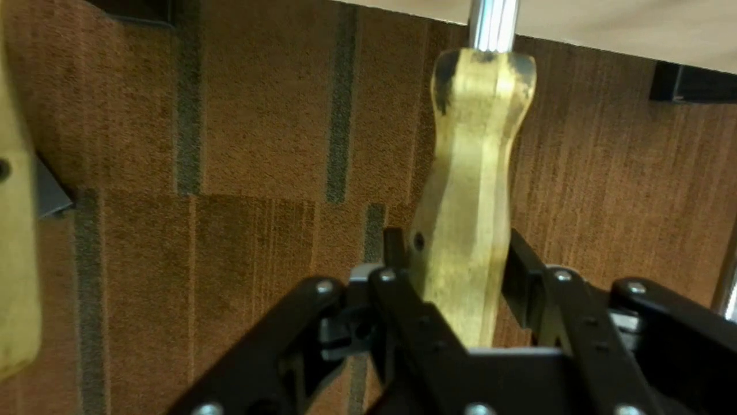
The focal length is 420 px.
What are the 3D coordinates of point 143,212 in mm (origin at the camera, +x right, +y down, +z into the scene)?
(-477, 9, 885)

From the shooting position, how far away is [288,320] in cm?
10.3

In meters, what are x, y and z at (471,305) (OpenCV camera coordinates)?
(0.034, 0.033, 0.146)

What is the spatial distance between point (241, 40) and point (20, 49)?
399mm

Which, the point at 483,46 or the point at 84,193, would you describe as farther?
the point at 84,193

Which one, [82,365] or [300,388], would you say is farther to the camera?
[82,365]

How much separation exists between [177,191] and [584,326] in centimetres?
92.2

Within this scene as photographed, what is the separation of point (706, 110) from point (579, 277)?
4.254 feet

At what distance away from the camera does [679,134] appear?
1098mm

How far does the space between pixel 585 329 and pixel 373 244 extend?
0.92m

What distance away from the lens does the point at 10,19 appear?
2.552 feet

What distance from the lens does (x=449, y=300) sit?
0.482 ft

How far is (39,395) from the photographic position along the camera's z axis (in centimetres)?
90.2

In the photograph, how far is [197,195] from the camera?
35.53 inches

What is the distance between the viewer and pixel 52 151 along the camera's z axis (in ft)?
2.73

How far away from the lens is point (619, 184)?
42.85 inches

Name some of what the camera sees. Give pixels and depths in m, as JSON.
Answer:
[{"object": "wooden handle", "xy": [473, 173], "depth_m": 0.143}, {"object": "bright rod", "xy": [494, 25], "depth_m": 0.139}]
